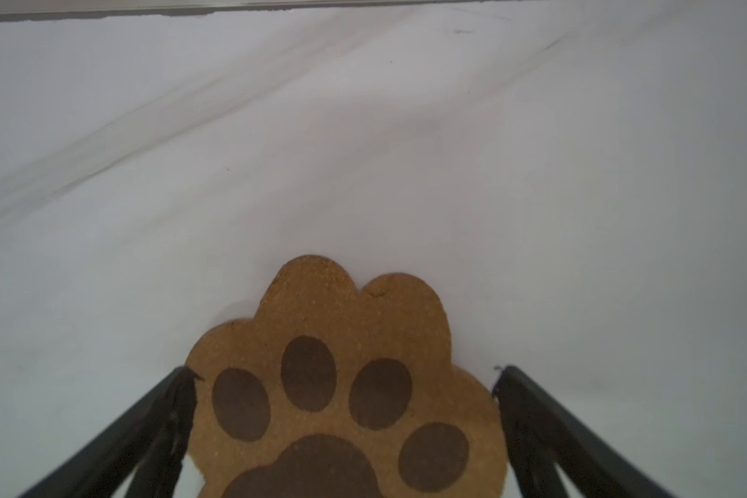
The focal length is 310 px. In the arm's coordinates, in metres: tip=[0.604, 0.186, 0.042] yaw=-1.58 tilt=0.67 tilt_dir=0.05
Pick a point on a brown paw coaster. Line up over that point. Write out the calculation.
Brown paw coaster: at (343, 401)
Spot straight below the gripper: (341, 366)
Error right in the picture ≈ 0.000 m
Error up in the picture ≈ -0.011 m
Picture right, in the arm's axes = (cos(yaw), sin(yaw)) = (cos(-1.58), sin(-1.58)) = (-0.009, -1.000)
Picture up, in the arm's axes = (-sin(yaw), cos(yaw)) = (1.000, -0.009)
Move = error right × picture right + error up × picture up = 0.000 × (-0.009, -1.000) + (-0.011) × (1.000, -0.009) = (-0.011, 0.000) m
New position = tip + move = (0.604, 0.186) + (-0.011, 0.000) = (0.593, 0.186) m
Distance to move = √((-0.011)² + 0.000²) = 0.011 m
Already lined up (within 0.02 m)? 0.011 < 0.02, so yes
